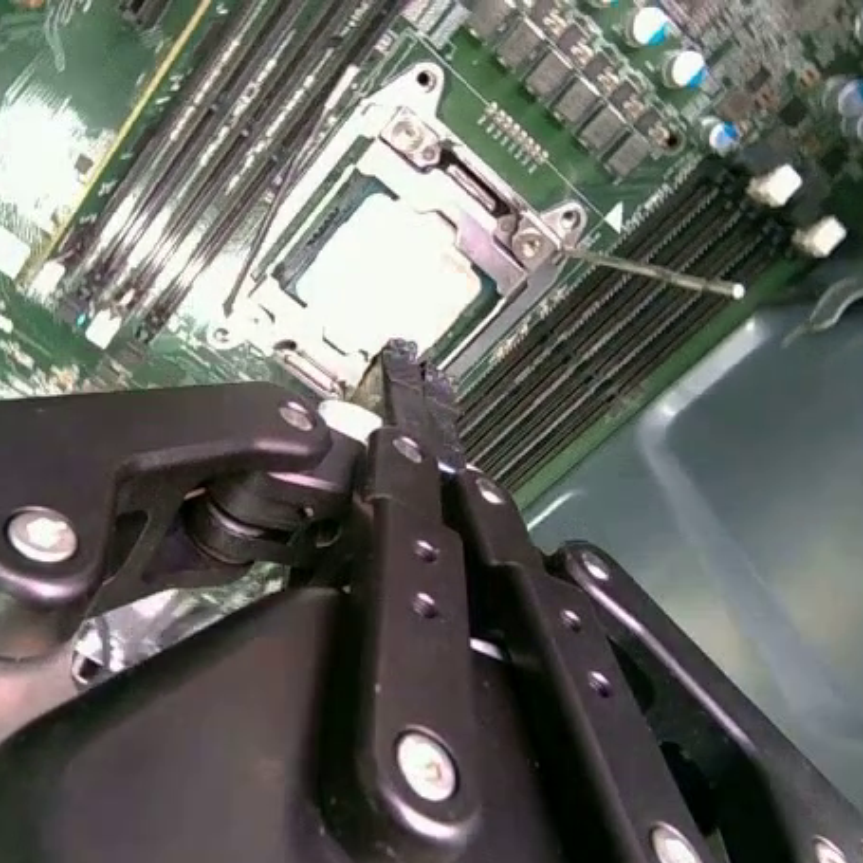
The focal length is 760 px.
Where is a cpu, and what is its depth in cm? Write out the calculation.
Location: (391, 277)
Edges: (325, 334), (450, 229)
Apparent span = sqrt((450 - 325)^2 + (334 - 229)^2) = 163 px
Actual span ≈ 4.7 cm
Distance from the camera = focal length * actual span / apparent span = 760 * 4.7 / 163 = 21.9 cm
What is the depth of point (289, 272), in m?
0.220
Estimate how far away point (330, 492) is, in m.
0.110
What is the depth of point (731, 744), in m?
0.092
